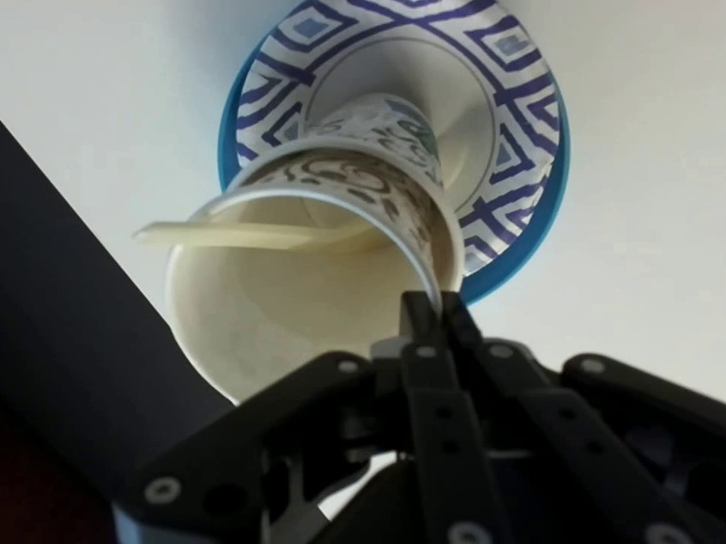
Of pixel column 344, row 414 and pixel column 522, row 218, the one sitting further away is pixel column 522, row 218.
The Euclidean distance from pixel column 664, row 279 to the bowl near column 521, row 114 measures 178 millimeters.
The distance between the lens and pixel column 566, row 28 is 302 millimeters.
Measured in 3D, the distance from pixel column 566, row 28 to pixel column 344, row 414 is 268 millimeters.
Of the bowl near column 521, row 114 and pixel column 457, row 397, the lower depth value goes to pixel column 457, row 397.
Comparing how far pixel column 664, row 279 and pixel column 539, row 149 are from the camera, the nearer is pixel column 539, row 149.
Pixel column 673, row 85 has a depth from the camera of 313 millimeters.
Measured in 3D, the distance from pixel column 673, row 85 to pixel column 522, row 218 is 124 millimeters.
